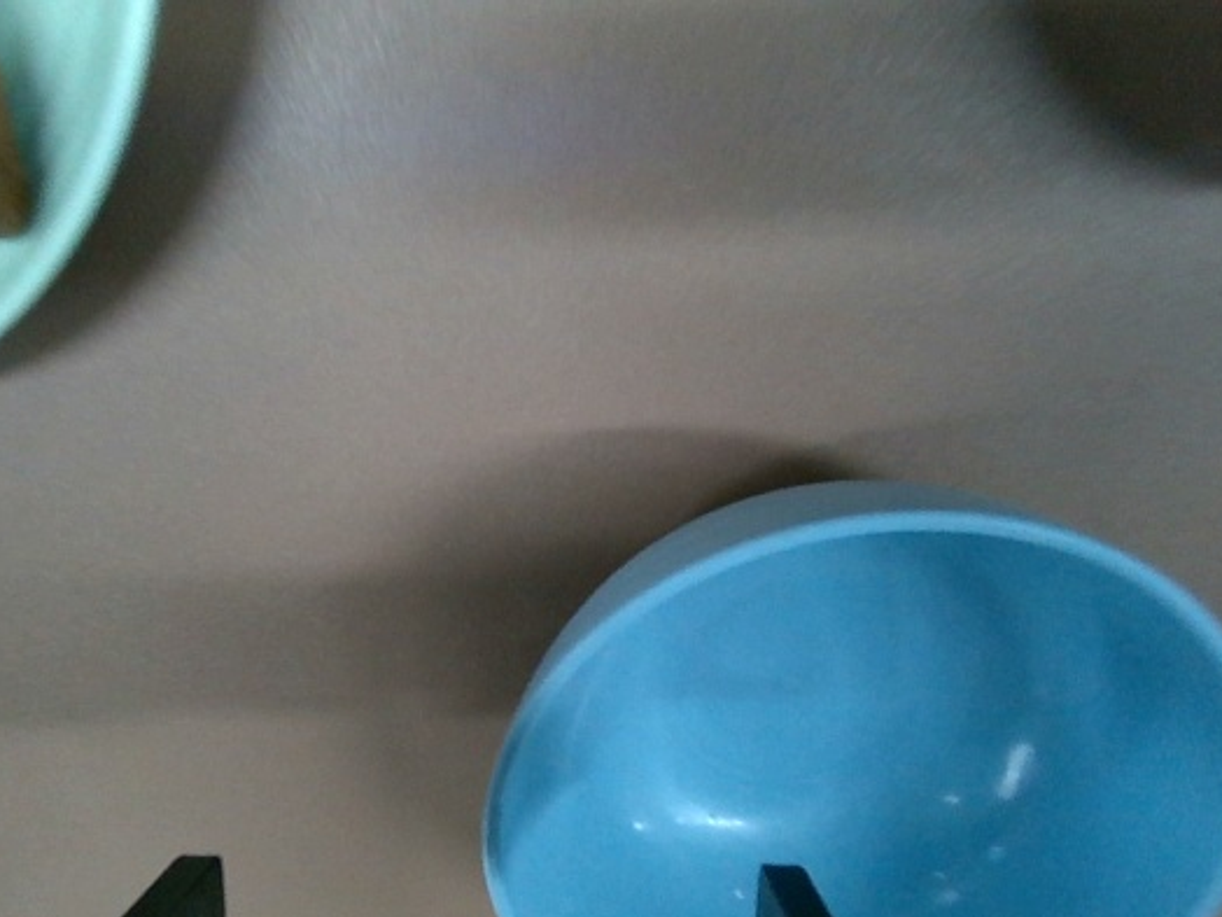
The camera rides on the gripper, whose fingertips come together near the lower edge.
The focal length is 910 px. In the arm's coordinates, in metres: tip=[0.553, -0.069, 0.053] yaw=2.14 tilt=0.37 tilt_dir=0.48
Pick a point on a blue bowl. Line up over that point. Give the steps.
Blue bowl: pixel (892, 796)
Spot straight below the gripper: (493, 891)
Gap right in the image ≈ 0.090 m
Gap up in the image ≈ -0.015 m, ignoring height (the point only appears above the landing spot because of the viewpoint)
Image right, in the arm's axes = (cos(yaw), sin(yaw)) = (cos(2.14), sin(2.14)) = (-0.539, 0.842)
Image up, in the arm's axes = (-sin(yaw), cos(yaw)) = (-0.842, -0.539)
Move = gap right × image right + gap up × image up = 0.090 × (-0.539, 0.842) + (-0.015) × (-0.842, -0.539) = (-0.036, 0.084) m
Goal = tip + move = (0.553, -0.069) + (-0.036, 0.084) = (0.517, 0.015) m
Distance to move = √((-0.036)² + 0.084²) = 0.091 m
Already lined up (within 0.02 m)? 0.091 ≥ 0.02, so no
